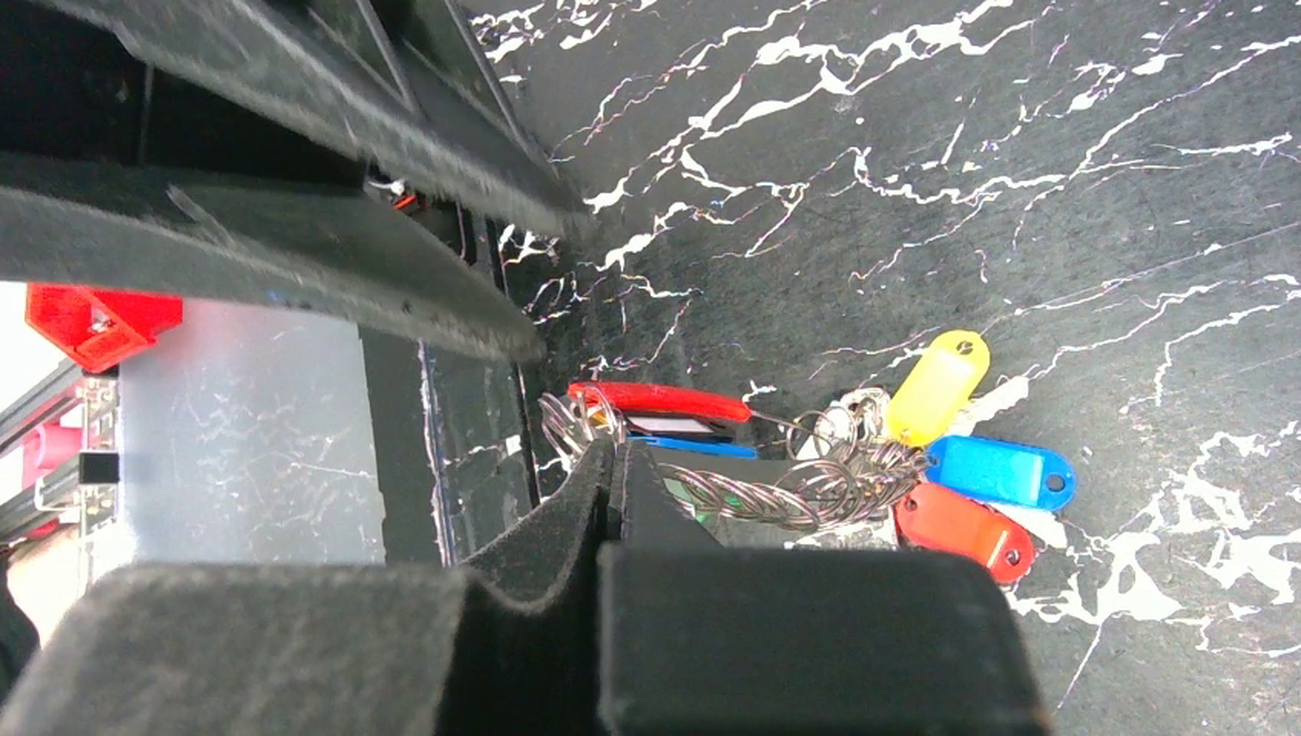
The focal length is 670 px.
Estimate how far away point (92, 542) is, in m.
0.64
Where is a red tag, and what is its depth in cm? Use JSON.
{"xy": [945, 522], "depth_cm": 22.6}
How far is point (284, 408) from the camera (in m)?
0.49
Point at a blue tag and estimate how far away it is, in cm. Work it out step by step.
Position in the image: (996, 471)
Endpoints: (996, 501), (1006, 442)
Size in pixels = sqrt((1006 - 996)**2 + (501 - 442)**2) = 60 px
True size ~ 2.0 cm
Depth = focal length * true size / size in pixels = 670 * 2.0 / 60 = 22.3 cm
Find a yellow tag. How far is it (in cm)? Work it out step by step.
Position in the image: (933, 397)
Endpoints: (913, 370), (963, 405)
Size in pixels = sqrt((963 - 913)**2 + (405 - 370)**2) = 61 px
True size ~ 2.2 cm
Depth = focal length * true size / size in pixels = 670 * 2.2 / 61 = 24.2 cm
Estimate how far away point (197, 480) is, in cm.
54.8
